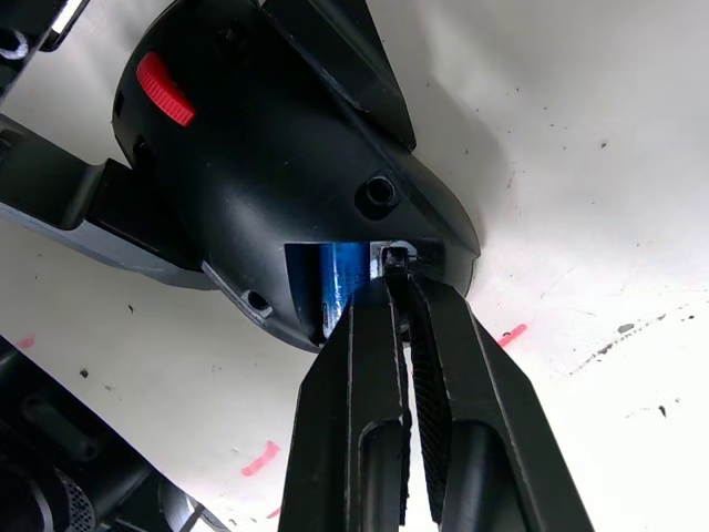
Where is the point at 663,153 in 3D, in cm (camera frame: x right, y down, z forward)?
(7.8, -2.7, 10.7)

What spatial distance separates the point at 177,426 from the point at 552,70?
0.168m

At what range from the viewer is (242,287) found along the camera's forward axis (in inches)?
4.18

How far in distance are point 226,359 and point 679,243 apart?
0.458 ft

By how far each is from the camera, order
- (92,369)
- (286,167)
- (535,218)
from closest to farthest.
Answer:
(286,167), (535,218), (92,369)

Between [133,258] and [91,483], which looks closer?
[133,258]

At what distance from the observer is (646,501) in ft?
0.456

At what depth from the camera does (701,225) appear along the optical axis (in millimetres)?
111

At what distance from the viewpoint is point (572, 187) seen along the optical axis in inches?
4.43

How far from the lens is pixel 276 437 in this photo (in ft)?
0.513

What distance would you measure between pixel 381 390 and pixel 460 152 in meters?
0.074

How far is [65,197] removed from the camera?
9.8 cm

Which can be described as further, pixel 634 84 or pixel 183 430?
pixel 183 430

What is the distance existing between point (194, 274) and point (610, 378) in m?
0.123

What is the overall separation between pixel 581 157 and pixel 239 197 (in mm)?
86

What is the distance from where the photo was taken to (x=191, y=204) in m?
0.102

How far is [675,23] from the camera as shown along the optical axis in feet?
0.321

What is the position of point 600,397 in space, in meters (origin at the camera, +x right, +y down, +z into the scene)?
(0.075, 0.041, 0.130)

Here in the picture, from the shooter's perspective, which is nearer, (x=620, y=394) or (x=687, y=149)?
(x=687, y=149)

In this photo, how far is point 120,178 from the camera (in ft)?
0.354

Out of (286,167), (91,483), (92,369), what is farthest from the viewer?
(91,483)

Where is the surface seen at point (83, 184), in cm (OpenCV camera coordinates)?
(-6.5, -1.9, 10.3)

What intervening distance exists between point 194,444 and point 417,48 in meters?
0.156
